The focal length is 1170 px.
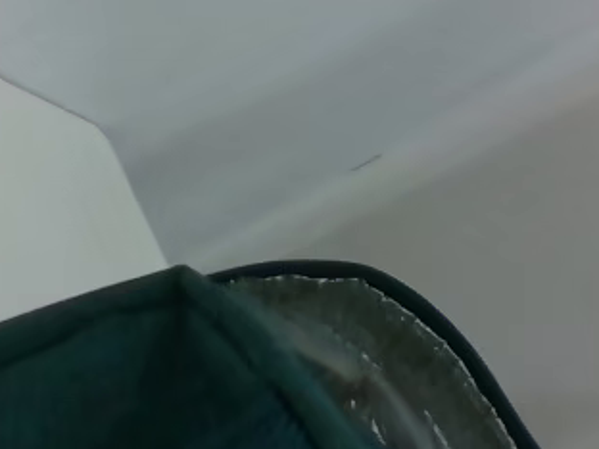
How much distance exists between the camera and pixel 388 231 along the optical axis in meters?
1.621

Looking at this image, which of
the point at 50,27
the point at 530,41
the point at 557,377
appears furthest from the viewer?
the point at 557,377

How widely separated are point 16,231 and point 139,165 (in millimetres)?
371

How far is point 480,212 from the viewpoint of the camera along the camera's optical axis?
5.268 feet

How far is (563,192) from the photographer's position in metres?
1.591

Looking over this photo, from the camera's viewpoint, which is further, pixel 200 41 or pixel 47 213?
pixel 200 41

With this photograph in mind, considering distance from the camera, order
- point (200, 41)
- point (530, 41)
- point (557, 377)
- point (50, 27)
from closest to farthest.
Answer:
point (50, 27)
point (200, 41)
point (530, 41)
point (557, 377)

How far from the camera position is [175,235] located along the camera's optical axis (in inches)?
49.97

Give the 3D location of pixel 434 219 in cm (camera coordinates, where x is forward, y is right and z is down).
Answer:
(161.3, 18.2, -0.6)

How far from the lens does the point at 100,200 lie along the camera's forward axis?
78.5cm

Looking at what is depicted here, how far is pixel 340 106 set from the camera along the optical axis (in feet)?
3.530

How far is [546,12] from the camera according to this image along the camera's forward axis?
1.083 metres

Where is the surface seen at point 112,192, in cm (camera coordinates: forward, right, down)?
(81.8, -13.2, -2.3)

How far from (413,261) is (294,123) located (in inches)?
23.25

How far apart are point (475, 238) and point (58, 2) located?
1042mm

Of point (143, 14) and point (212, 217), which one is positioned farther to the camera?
point (212, 217)

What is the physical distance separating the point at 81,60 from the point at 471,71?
0.534 m

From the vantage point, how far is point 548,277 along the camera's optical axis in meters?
1.596

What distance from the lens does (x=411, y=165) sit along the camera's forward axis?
4.792 feet

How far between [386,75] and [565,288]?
0.646 meters

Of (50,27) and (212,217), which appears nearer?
(50,27)

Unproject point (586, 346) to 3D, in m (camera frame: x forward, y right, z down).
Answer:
(1.591, 0.373, 0.161)

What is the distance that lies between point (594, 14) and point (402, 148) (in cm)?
27.0
